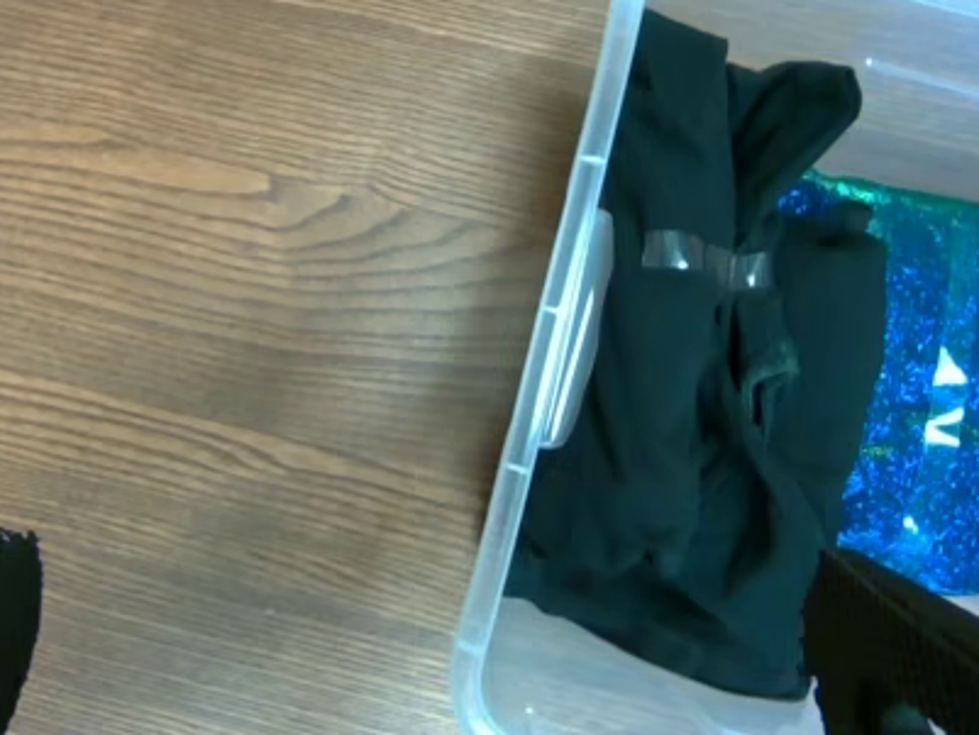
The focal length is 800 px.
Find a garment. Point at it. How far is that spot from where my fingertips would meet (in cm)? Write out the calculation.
Where the fingertips would meet: at (409, 579), depth ~ 9.5 cm
Garment: at (684, 514), depth ~ 26.2 cm
Forward = object depth - fingertip depth = 26.2 - 9.5 = 16.7 cm
Right of the fingertips ~ 8.9 cm
Down from the fingertips ~ 3.7 cm
Straight-line distance = sqrt(forward**2 + right**2 + down**2) = sqrt(16.7**2 + 8.9**2 + 3.7**2) = 19.3 cm
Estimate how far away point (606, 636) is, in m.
0.335
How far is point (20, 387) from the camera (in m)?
0.383
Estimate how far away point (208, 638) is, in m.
0.374
